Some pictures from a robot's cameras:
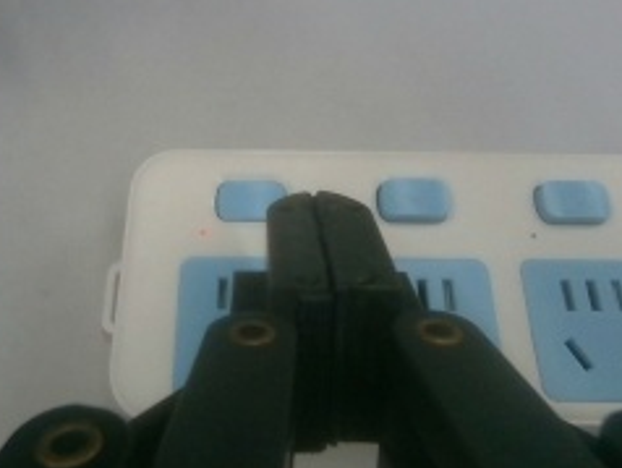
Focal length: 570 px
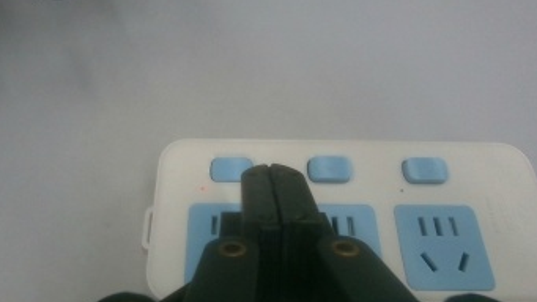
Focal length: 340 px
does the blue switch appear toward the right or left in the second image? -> right
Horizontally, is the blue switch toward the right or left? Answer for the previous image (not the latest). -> right
